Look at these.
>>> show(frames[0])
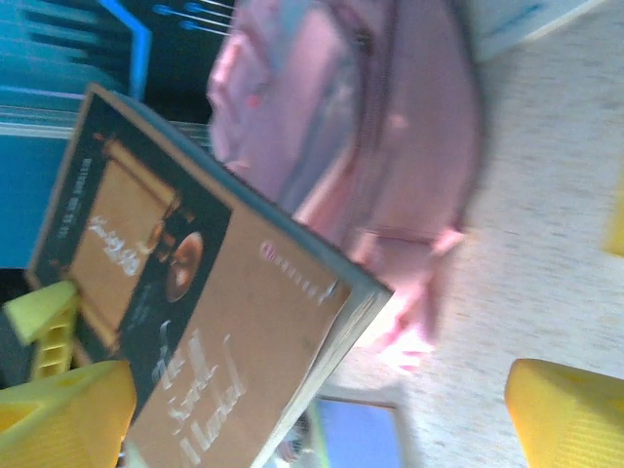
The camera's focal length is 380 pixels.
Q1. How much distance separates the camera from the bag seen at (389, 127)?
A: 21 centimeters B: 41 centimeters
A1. A

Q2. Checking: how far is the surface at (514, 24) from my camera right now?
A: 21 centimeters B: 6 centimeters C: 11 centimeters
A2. A

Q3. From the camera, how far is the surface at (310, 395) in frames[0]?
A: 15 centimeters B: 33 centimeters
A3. A

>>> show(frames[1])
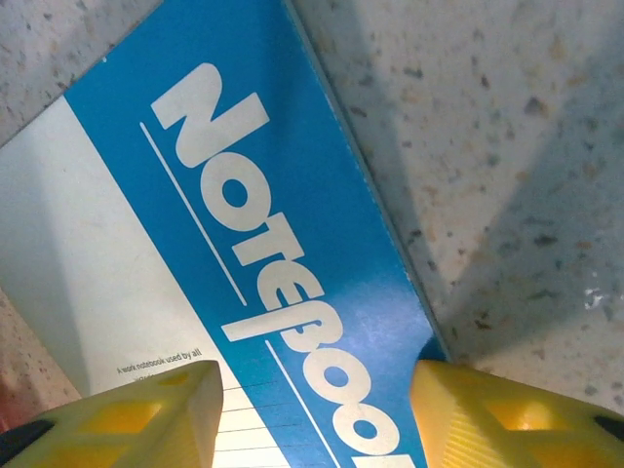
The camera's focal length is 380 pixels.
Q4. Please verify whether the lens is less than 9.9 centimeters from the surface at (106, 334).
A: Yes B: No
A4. B

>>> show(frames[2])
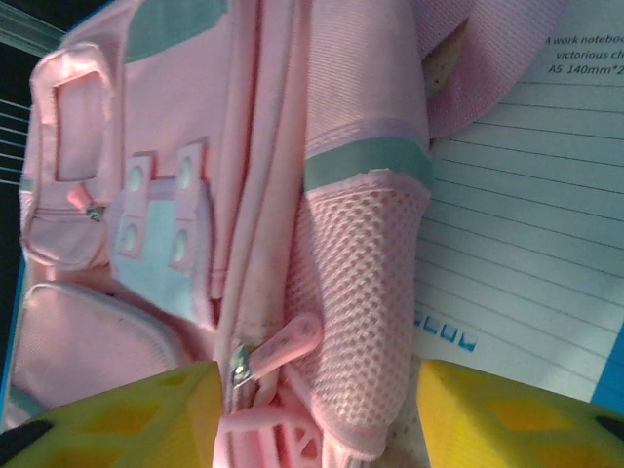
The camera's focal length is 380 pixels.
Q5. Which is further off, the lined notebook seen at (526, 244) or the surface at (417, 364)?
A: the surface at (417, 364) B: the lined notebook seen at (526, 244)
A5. A

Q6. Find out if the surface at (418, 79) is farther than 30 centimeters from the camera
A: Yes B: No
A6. B

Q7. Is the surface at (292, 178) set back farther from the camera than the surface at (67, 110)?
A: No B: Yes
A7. A

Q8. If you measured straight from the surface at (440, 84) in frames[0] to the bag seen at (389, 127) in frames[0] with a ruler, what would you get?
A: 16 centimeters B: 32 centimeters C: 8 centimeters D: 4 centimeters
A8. D

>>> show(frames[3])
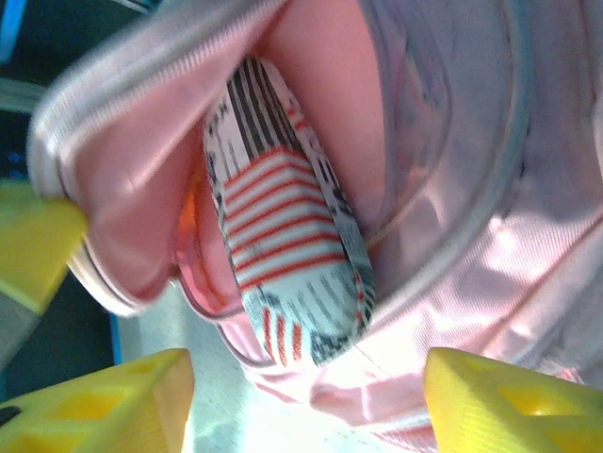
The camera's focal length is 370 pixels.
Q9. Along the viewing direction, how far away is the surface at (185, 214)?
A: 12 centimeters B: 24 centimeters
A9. B

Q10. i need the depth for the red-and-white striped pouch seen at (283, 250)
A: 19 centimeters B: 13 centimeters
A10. B

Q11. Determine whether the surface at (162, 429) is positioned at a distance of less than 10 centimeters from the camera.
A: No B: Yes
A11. B

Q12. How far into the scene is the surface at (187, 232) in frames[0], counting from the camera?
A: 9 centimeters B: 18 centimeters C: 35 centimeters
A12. B

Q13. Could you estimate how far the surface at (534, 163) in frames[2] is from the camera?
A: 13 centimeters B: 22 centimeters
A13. A

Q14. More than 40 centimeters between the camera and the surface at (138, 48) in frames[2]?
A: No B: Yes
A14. A

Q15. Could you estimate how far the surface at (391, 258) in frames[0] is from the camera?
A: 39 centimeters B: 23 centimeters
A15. B

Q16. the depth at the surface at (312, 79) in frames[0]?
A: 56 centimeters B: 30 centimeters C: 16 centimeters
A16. B

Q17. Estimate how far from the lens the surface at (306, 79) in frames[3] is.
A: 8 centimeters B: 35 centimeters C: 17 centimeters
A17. C

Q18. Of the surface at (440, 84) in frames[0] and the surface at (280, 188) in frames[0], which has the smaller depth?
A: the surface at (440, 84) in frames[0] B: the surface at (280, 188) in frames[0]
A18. A

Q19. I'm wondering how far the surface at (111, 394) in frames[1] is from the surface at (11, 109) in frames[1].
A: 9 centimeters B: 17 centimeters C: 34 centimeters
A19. A

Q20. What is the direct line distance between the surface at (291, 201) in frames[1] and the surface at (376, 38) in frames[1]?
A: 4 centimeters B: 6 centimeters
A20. A

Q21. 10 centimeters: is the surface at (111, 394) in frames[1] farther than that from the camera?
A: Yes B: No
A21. B

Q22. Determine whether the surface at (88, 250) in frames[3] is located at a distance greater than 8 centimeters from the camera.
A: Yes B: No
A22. A

